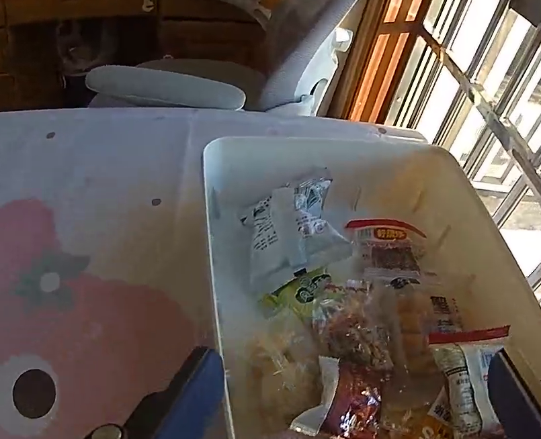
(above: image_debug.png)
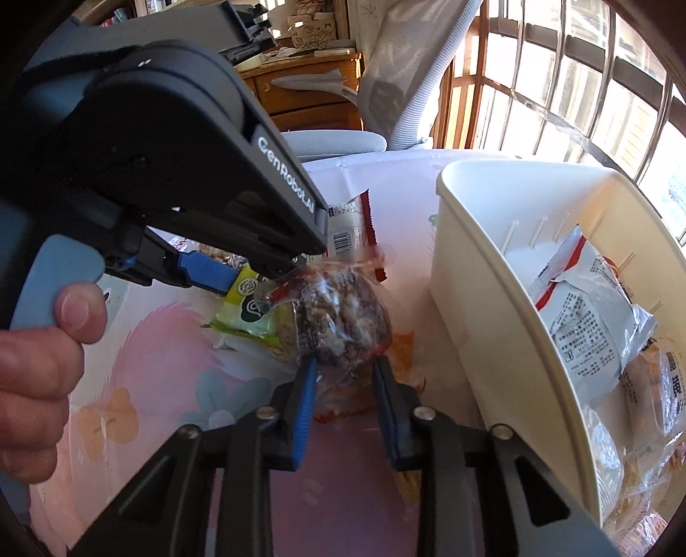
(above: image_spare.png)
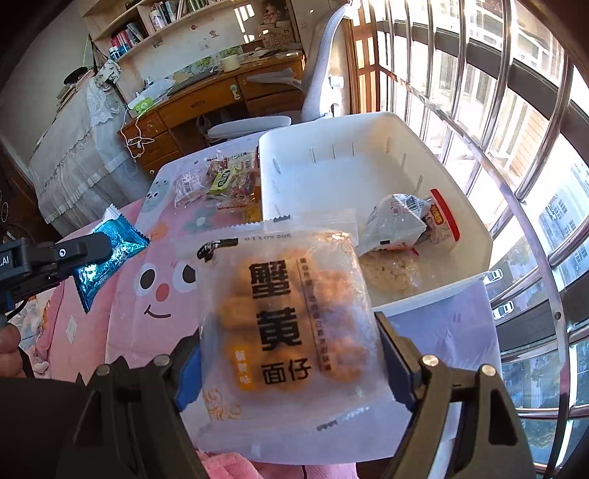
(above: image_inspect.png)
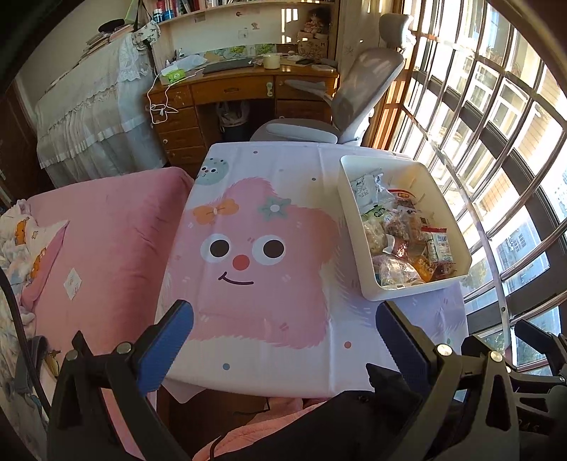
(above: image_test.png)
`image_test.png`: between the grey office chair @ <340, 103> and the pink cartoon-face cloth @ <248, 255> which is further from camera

The grey office chair

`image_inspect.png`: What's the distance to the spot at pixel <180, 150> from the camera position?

116.8 centimeters

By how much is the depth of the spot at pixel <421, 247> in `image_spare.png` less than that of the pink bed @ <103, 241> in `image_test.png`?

39.9 centimeters

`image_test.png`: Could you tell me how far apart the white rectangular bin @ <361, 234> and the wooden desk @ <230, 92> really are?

114.4 centimeters

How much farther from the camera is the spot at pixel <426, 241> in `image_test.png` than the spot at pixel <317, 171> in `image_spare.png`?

9.4 centimeters

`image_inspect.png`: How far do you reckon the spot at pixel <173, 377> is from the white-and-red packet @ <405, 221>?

22.4 centimeters

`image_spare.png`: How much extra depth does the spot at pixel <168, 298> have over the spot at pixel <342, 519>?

9.2 centimeters

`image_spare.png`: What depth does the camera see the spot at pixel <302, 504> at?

11.5 centimeters

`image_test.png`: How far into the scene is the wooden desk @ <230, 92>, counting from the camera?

101.9 centimeters

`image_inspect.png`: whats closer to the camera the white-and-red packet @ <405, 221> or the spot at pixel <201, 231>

The white-and-red packet @ <405, 221>

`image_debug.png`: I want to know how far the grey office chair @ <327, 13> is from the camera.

52.2 centimeters

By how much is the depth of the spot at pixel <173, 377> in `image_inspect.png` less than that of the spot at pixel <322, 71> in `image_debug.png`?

62.7 centimeters

